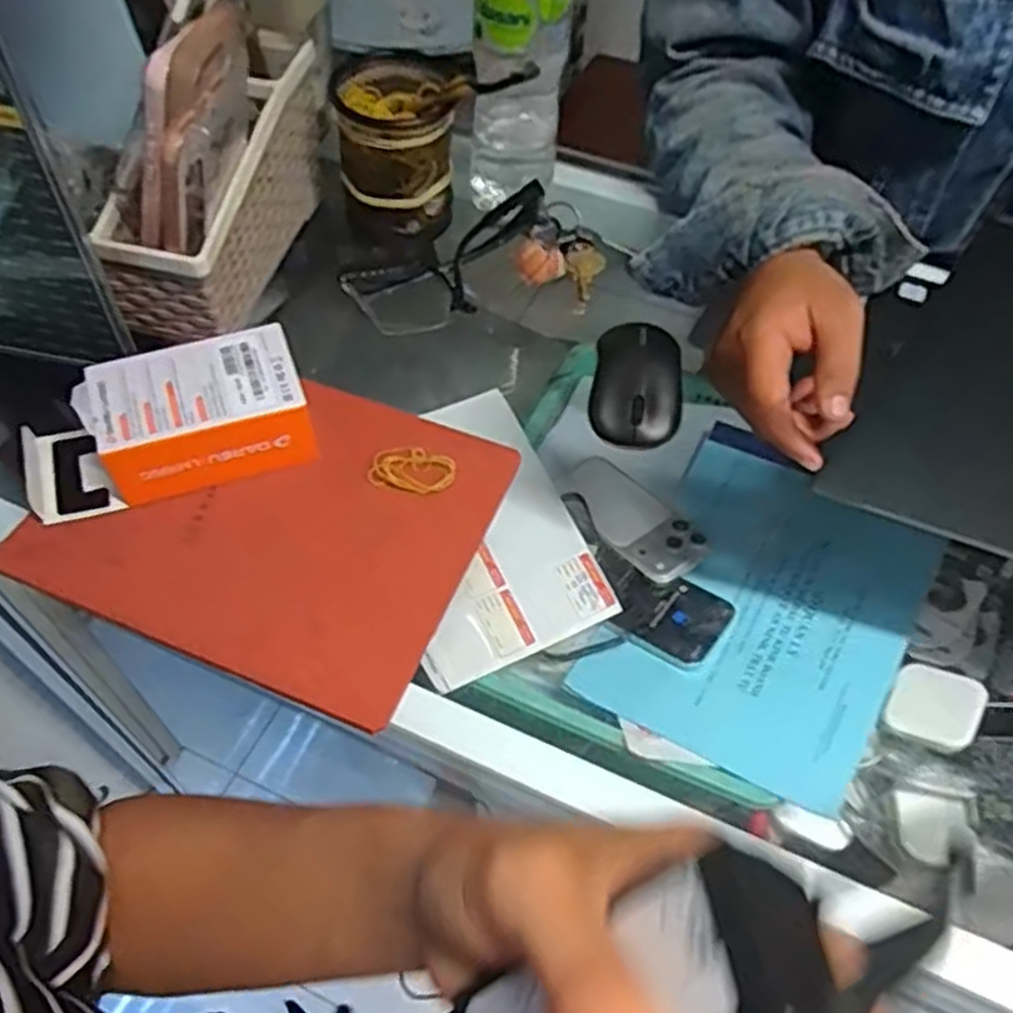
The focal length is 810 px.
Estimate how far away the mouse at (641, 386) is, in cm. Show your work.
Opposite edges: (635, 322), (635, 450)
Actual span across the view ≈ 8.3 cm
Span in the image = 450 - 322 = 128 px
Distance = focal length · actual span / span in the image = 810 · 8.3 / 128 = 52.5 cm
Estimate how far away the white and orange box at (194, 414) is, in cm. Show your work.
Opposite edges: (86, 432), (300, 378)
Actual span across the view ≈ 13.4 cm
Span in the image = √((300 - 86)² + (432 - 378)²) = 221 px
Distance = focal length · actual span / span in the image = 810 · 13.4 / 221 = 49.1 cm
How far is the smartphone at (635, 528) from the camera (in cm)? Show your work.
Opposite edges: (570, 474), (695, 568)
Actual span across the view ≈ 13.8 cm
Span in the image = √((695 - 570)² + (568 - 474)²) = 156 px
Distance = focal length · actual span / span in the image = 810 · 13.8 / 156 = 71.7 cm
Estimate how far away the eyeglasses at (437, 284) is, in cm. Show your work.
Opposite edges: (342, 290), (544, 195)
Actual span across the view ≈ 15.9 cm
Span in the image = √((544 - 342)² + (290 - 195)²) = 223 px
Distance = focal length · actual span / span in the image = 810 · 15.9 / 223 = 57.8 cm
